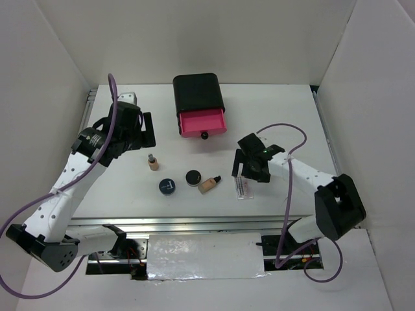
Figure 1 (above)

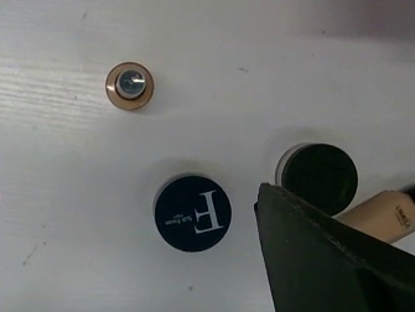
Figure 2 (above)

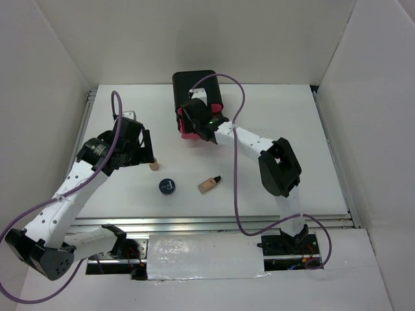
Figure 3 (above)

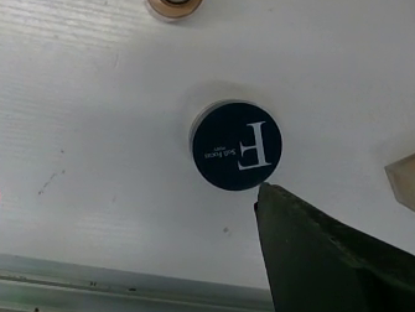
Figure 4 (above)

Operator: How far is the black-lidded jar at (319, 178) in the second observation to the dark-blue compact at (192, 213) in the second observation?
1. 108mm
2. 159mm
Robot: 1
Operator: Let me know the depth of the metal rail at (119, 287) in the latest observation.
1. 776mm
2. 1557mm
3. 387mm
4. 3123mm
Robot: 3
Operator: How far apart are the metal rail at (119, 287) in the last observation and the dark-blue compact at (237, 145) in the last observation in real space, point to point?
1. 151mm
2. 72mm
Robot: 1
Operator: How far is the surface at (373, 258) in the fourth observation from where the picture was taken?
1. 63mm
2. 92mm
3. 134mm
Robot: 2
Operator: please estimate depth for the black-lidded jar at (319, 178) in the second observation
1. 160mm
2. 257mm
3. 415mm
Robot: 3
